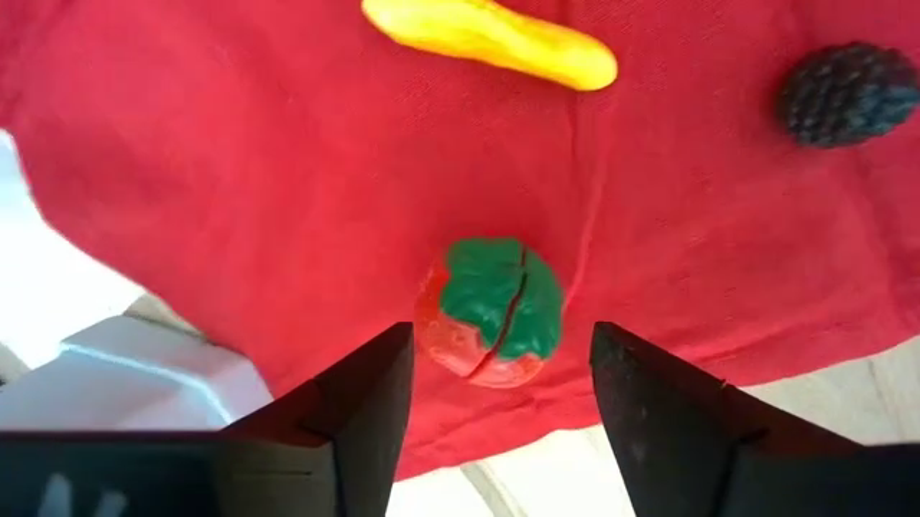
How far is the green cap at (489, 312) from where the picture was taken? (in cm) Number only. 12
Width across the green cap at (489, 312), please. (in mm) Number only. 33
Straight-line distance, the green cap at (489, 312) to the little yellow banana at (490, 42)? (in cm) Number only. 7
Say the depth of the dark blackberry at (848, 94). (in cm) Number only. 9
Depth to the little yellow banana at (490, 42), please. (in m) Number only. 0.11
